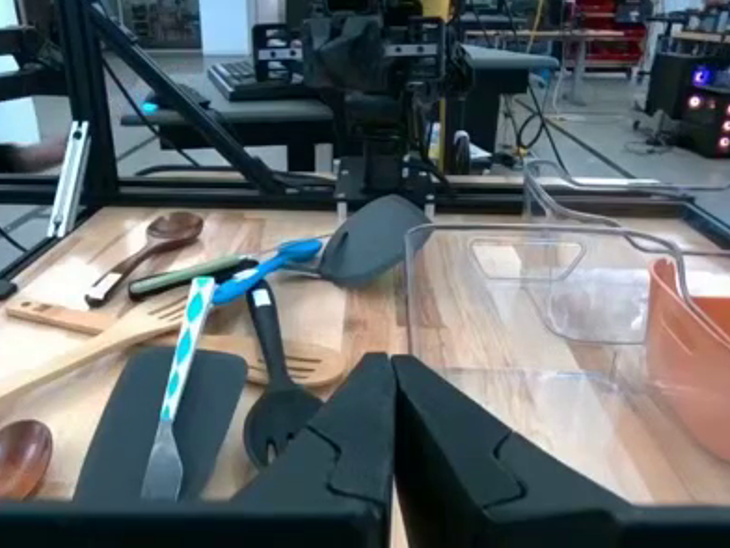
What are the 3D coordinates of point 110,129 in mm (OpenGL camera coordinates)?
(-314, 178, -732)

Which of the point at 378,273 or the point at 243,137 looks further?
the point at 243,137

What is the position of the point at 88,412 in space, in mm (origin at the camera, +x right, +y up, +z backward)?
(-179, -90, -382)

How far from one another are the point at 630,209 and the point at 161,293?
1.858ft

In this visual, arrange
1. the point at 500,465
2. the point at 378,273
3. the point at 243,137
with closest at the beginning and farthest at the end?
the point at 500,465
the point at 378,273
the point at 243,137

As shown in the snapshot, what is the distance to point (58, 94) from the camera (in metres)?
0.787

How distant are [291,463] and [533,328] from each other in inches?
18.19

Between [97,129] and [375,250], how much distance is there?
0.407m

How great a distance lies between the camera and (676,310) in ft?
1.237

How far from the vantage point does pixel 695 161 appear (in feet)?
15.023

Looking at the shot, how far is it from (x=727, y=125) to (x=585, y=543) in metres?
5.329

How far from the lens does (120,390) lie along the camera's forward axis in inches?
13.81

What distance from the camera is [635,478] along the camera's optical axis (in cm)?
35.0

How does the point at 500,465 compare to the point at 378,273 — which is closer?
the point at 500,465

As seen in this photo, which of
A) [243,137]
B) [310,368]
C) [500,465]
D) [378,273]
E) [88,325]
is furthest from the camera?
[243,137]

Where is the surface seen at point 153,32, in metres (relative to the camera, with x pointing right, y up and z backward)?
(-1.768, 2.013, -4.968)

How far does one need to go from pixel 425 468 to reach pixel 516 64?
117.2 cm

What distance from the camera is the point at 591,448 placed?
0.372 metres

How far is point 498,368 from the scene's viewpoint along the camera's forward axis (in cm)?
44.9

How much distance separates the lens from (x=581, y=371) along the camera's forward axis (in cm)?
44.7

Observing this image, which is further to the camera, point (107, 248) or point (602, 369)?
point (107, 248)

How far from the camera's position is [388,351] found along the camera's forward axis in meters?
0.465

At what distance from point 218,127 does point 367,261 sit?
303mm
